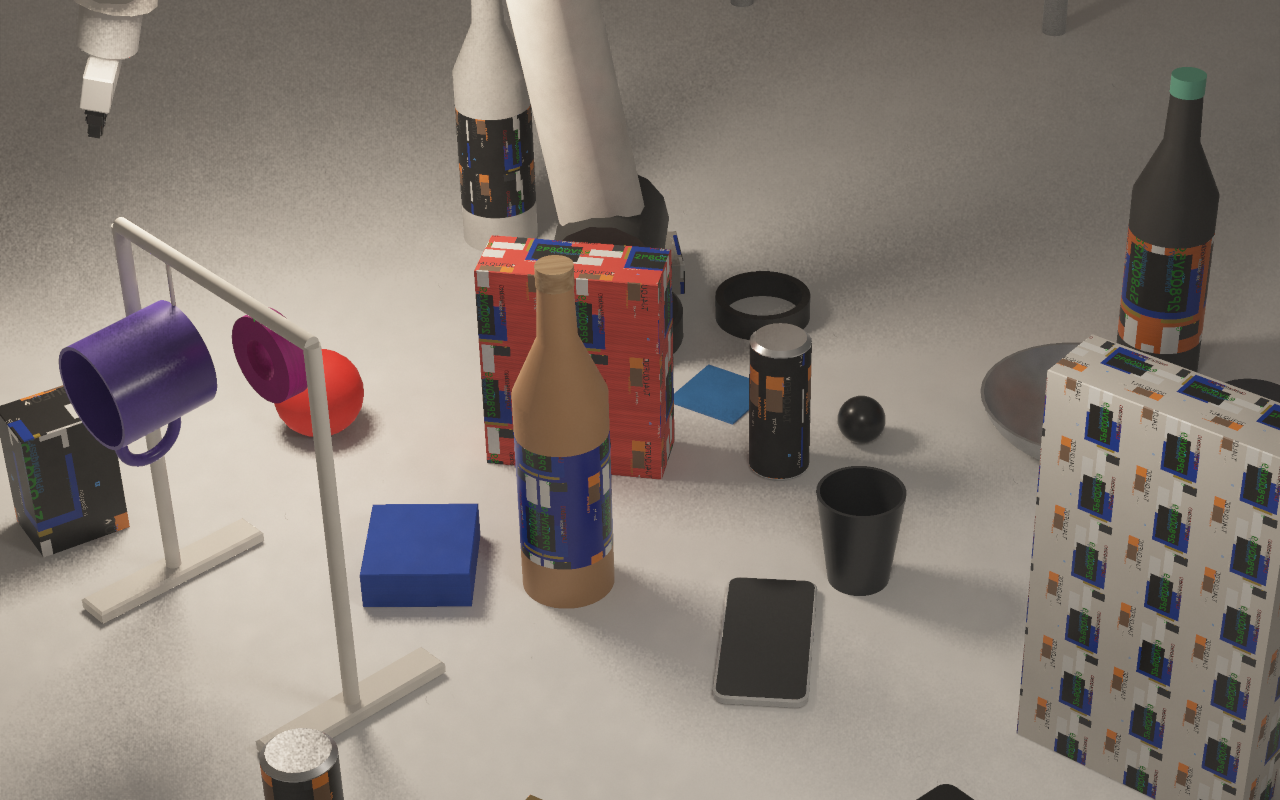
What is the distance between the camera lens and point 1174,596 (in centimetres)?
166.1

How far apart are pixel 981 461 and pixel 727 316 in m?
0.311

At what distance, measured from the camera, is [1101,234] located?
245.7 centimetres

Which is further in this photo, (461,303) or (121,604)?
(461,303)

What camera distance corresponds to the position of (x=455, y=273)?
241.8 centimetres

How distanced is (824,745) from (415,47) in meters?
1.312

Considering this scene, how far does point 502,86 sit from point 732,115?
1.380ft

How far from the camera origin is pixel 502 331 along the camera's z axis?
81.00 inches

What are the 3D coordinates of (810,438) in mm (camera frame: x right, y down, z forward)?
(153, 34, 2160)

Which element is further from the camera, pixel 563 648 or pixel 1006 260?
pixel 1006 260

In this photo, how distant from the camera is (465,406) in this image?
2.216 meters

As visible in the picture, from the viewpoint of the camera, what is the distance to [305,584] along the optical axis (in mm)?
1997

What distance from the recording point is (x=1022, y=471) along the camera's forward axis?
2.111 m

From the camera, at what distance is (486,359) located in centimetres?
207.7

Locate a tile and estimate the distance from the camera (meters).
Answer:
(715, 394), 2.220 meters

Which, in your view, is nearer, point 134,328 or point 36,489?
point 134,328

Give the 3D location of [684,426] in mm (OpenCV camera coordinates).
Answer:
(40, 24, 2181)

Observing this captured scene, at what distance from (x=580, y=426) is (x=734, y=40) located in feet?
3.611
